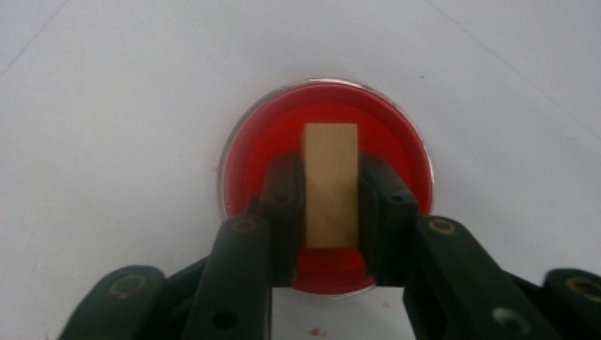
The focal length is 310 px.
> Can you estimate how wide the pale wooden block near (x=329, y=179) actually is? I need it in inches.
0.5 in
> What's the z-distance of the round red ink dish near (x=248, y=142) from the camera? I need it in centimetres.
10.9 cm
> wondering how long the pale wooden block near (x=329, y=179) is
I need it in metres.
0.030 m
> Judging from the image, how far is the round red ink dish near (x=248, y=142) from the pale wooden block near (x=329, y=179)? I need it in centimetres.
4.4 cm
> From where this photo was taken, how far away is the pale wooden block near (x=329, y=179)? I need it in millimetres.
74 mm
